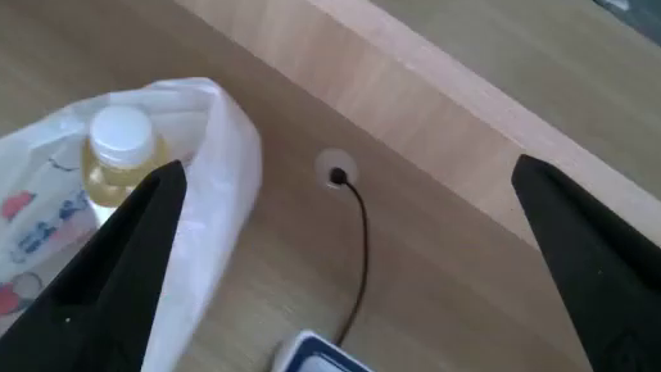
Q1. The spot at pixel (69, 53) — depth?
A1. 43.3 centimeters

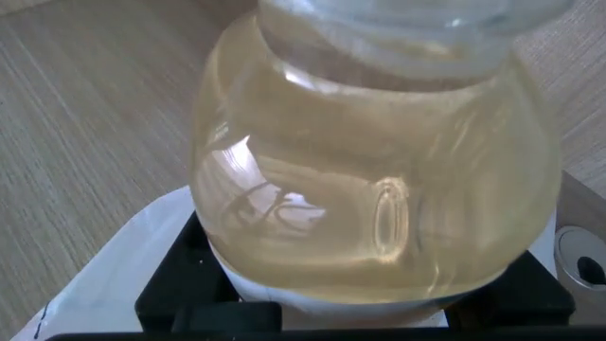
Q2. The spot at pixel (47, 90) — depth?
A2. 26.2 centimeters

